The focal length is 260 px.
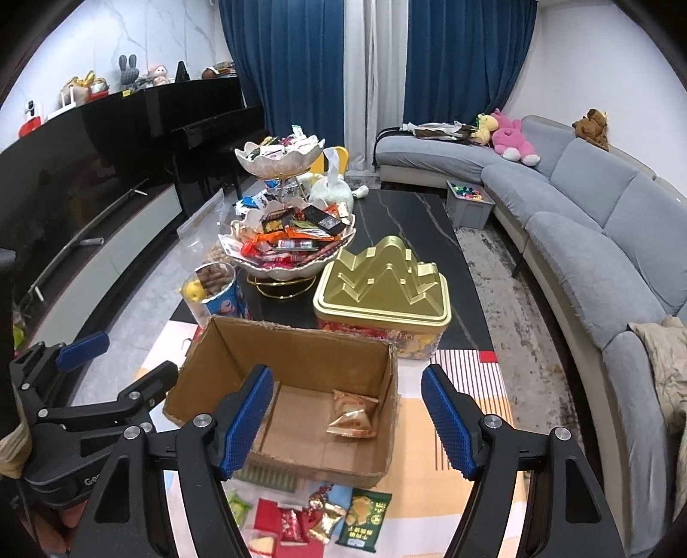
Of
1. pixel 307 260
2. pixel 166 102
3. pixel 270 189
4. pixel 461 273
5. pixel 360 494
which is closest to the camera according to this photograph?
pixel 360 494

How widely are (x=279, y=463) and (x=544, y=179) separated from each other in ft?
7.154

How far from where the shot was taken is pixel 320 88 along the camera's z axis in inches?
73.29

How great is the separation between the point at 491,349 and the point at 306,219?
483 millimetres

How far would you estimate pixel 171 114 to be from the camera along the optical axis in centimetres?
121.7

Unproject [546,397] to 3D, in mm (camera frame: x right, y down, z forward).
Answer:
(748, 383, 733)

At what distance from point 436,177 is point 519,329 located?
3.900ft

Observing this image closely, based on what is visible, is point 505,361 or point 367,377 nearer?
point 367,377

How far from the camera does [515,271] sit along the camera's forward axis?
1209mm

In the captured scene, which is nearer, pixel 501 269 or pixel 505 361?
pixel 505 361

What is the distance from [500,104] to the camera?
175.1cm

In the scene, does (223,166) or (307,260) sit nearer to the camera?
(307,260)

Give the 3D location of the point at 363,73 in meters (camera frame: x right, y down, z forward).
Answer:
(0.147, -1.996, 1.748)

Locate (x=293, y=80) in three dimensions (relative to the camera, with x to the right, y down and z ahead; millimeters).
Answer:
(-502, -1985, 1805)

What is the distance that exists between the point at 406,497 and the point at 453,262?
0.550 meters

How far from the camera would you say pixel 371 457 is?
1.034ft

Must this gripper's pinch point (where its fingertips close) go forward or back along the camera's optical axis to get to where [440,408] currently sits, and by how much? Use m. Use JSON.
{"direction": "back", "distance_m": 0.026}

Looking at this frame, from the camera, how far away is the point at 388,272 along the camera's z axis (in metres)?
0.358

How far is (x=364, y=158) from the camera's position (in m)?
2.330

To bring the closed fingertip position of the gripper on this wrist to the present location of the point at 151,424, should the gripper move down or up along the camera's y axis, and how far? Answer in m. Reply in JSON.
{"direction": "down", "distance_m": 0.025}

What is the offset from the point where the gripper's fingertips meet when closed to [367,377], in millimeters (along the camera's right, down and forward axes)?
(25, 73, 214)

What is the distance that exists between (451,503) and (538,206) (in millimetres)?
1283

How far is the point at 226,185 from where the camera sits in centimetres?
215.8

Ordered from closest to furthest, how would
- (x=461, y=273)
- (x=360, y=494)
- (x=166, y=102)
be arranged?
(x=360, y=494) → (x=461, y=273) → (x=166, y=102)

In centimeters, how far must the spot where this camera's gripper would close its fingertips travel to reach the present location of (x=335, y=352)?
18.8

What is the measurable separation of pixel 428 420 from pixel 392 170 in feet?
5.648

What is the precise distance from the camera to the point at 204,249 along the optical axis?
1.688 ft
